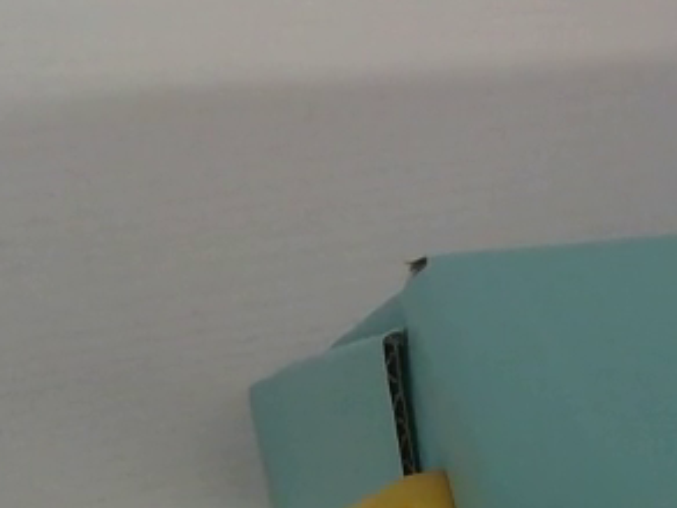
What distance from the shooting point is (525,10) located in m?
0.23

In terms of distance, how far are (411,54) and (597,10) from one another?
0.06 metres

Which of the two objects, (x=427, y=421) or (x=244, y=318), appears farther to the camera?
(x=244, y=318)

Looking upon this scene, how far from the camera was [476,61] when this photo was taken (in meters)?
0.22

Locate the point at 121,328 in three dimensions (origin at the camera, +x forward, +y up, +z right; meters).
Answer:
(0.189, -0.015, -0.043)

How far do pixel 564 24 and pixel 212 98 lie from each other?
0.305 ft

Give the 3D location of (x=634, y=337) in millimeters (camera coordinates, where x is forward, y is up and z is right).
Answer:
(90, -8, 30)

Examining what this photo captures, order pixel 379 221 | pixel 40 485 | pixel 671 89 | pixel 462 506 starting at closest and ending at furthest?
1. pixel 462 506
2. pixel 40 485
3. pixel 379 221
4. pixel 671 89

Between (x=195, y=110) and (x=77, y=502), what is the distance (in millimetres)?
83

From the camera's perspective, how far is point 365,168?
0.681 ft

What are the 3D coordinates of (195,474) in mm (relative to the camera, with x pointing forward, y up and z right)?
(187, -43, -28)

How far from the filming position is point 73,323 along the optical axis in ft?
0.61

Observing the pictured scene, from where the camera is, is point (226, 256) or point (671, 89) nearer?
point (226, 256)

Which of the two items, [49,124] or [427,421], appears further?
[49,124]

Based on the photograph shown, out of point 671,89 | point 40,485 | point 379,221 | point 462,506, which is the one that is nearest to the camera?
point 462,506

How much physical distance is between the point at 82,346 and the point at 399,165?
7.9cm

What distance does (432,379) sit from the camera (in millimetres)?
90

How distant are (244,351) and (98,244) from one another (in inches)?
1.45

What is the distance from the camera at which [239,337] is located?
0.19 metres

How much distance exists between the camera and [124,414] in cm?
18.6

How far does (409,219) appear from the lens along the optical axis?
20.8cm

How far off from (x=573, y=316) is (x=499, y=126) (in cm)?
13.4

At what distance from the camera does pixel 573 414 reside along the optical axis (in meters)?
0.08
